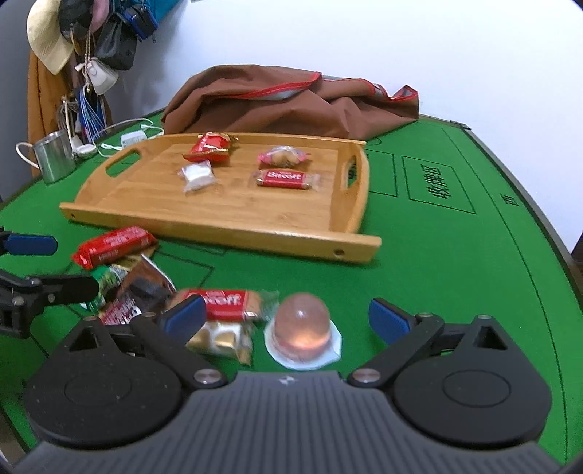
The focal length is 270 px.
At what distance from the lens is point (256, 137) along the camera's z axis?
16.36 inches

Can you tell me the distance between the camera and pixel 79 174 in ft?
1.344

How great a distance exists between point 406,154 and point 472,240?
9.46 inches

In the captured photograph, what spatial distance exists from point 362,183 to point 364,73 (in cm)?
64.9

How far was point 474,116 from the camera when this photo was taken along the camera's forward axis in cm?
64.8

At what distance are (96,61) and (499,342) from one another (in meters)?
0.989

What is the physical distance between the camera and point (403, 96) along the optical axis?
1.940ft

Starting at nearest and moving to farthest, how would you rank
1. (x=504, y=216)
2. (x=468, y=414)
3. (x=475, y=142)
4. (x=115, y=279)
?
(x=468, y=414), (x=115, y=279), (x=504, y=216), (x=475, y=142)

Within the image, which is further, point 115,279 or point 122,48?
point 122,48

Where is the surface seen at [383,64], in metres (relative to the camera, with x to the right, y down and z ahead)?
(0.290, -0.504, 0.666)

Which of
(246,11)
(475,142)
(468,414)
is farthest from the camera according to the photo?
(246,11)

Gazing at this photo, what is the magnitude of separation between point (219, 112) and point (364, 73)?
528 mm

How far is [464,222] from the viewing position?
0.894 ft

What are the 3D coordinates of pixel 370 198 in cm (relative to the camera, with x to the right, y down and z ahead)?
(9.8, -4.0, 30.9)

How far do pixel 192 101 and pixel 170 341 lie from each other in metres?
0.431

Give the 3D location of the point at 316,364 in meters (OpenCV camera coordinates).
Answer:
(0.018, 0.080, 0.151)

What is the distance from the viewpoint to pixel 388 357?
0.065 m

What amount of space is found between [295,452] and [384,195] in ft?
1.032

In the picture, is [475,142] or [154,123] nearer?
[475,142]

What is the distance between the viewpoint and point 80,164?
451 millimetres

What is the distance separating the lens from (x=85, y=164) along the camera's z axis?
17.60 inches

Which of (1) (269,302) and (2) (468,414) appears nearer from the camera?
(2) (468,414)

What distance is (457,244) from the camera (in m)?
0.241
